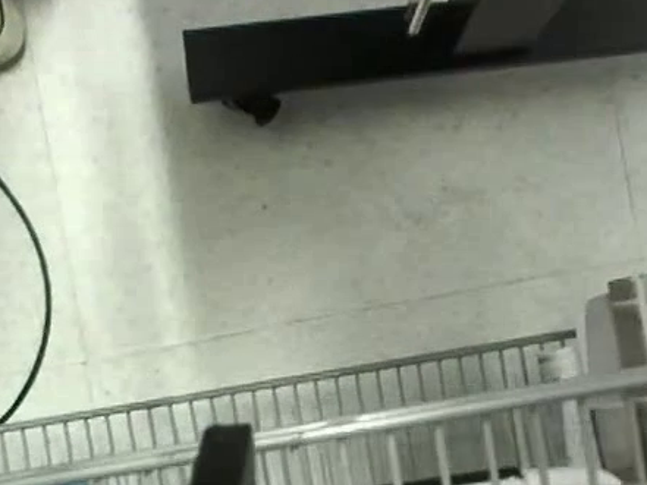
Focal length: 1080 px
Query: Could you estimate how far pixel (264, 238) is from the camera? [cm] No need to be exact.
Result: 114
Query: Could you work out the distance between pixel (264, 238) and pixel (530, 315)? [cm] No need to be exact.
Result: 29
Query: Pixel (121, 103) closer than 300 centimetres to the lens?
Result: Yes
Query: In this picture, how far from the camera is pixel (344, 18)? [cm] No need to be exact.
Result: 107
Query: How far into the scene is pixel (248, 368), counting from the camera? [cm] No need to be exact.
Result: 113
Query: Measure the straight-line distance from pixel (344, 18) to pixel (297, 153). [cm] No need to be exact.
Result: 15
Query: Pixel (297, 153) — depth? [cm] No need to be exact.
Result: 115
